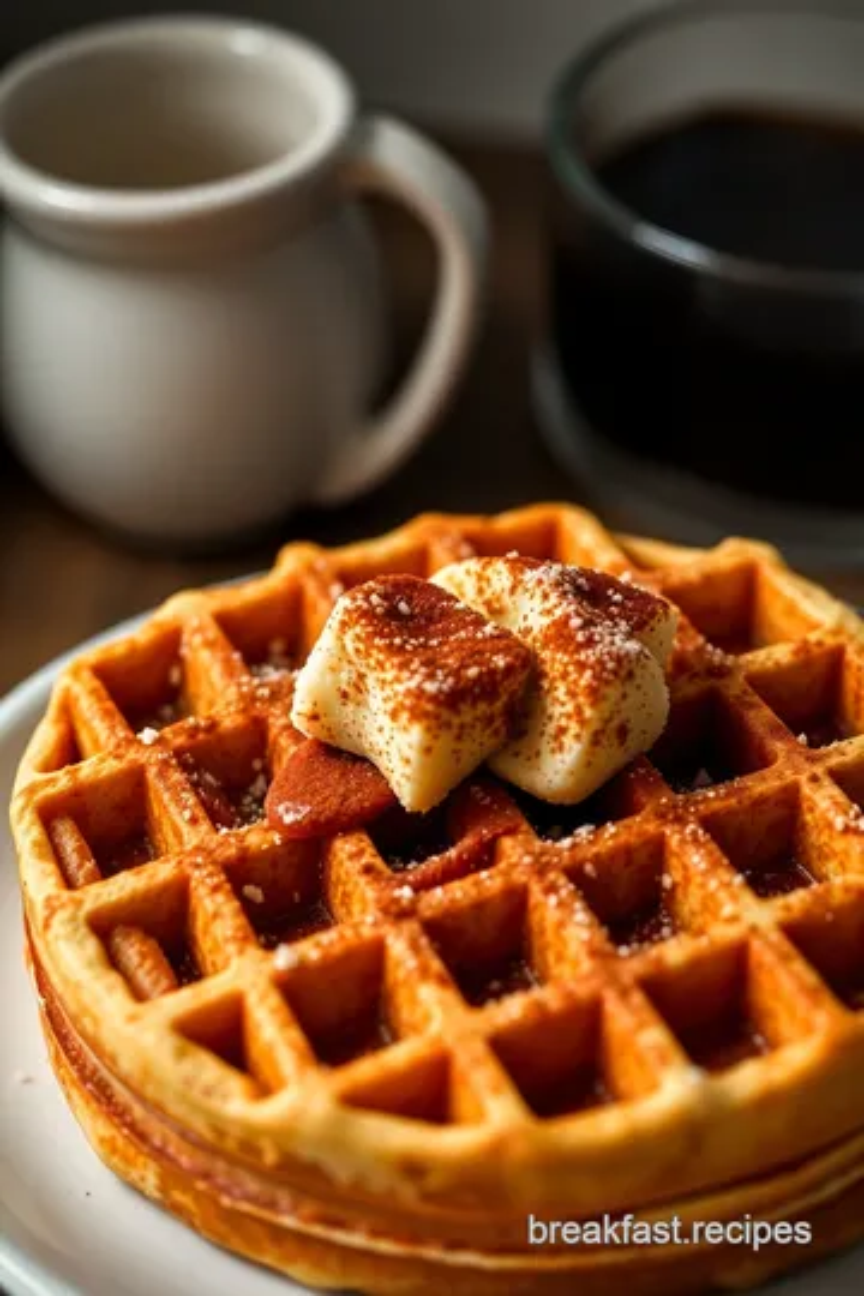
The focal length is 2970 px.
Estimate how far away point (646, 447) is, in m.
0.639
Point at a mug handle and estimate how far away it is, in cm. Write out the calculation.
Pixel: (452, 298)
Edges: (380, 481), (433, 145)
Apparent span = √((433 − 380)² + (481 − 145)²) = 340 px
Physical span ≈ 7.2 cm
Distance = focal length × physical span / apparent span = 2970 × 7.2 / 340 = 62.9 cm
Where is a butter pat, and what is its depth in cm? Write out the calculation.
Pixel: (574, 668)
Edges: (541, 562), (608, 778)
Apparent span = √((608 − 541)² + (778 − 562)²) = 226 px
Physical span ≈ 3.5 cm
Distance = focal length × physical span / apparent span = 2970 × 3.5 / 226 = 46.0 cm
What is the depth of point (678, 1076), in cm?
42.0
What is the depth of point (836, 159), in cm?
65.9
